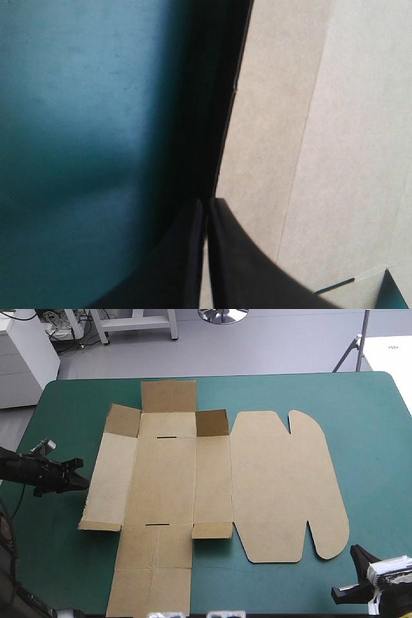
1. If I drew a straight line from pixel (32, 218) to pixel (108, 189), how long would it be in millimetres? A rough figure will do. Leave out the unit.
31
2. Tell me the distance from the camera to pixel (108, 189). Report lengths in millimetres. A rough figure will do. Leave out the unit.
145
3. How far from the camera would you say pixel (32, 218) is in millimetres? A rough figure will do. Leave out the unit.
130
4. what depth is pixel (68, 70) at
Report lengths in millimetres. A rough figure will do. Leave out the unit.
125
5. how far away is pixel (331, 260) from the camera in this shot
Report lengths in millimetres. A rough figure will do. Leave out the unit.
269
6. What is the Euclidean distance between pixel (46, 41) and pixel (331, 260) in millimetres? A rough figure will do. Leave out the unit.
262
